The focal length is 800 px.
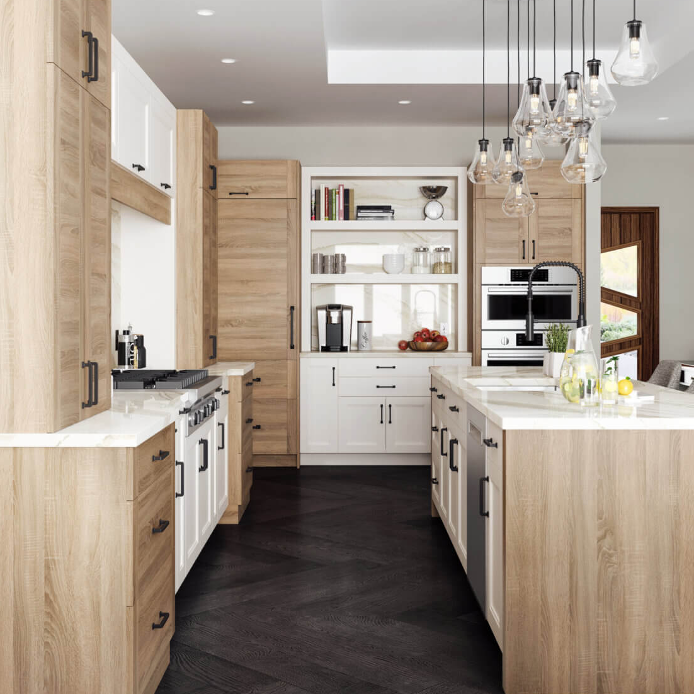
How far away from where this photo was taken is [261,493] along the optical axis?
5433 mm

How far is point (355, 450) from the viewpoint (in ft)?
20.5

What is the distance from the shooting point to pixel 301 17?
4049 millimetres

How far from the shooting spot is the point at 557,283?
6.21 m

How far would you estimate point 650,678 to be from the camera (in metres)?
2.64

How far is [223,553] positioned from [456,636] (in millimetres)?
1465

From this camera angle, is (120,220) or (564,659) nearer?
(564,659)

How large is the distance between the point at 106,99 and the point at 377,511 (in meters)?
3.05

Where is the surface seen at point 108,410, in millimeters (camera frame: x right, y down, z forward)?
(-821, 216, 2770)

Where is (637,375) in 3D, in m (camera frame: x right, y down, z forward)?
(2.83, 0.27, 7.86)

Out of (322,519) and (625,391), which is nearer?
(625,391)

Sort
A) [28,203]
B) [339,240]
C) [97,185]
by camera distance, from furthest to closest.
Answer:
1. [339,240]
2. [97,185]
3. [28,203]

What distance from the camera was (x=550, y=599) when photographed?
104 inches

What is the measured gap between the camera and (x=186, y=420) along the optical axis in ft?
11.1

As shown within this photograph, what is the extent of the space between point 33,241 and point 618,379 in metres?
2.21

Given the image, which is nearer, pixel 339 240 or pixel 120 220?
pixel 120 220

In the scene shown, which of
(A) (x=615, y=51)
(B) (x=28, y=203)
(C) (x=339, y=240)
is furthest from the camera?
(C) (x=339, y=240)

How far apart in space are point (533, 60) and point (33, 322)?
4.21 meters

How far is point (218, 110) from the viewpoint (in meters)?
6.06

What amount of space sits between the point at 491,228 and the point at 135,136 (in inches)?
130

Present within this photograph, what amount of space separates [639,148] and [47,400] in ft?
22.0

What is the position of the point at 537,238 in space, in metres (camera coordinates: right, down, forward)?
(1.46, -0.83, 6.14)

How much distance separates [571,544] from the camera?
2.63 meters
